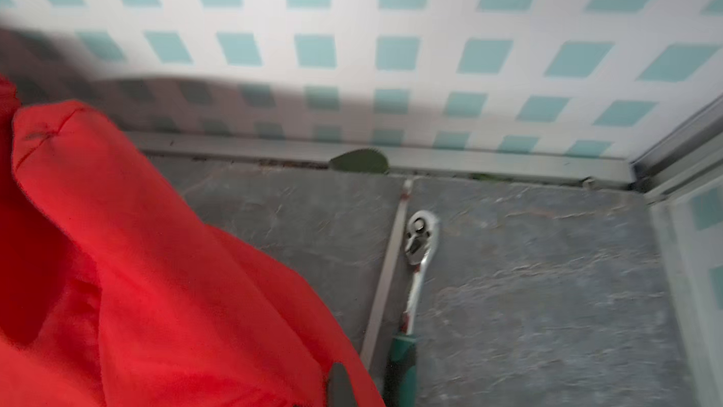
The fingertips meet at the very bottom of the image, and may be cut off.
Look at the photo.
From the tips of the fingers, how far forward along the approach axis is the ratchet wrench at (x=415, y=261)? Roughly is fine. 15 cm
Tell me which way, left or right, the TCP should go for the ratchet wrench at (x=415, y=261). Right
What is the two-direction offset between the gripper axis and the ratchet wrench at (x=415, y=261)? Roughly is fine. Right by 7 cm, down by 7 cm
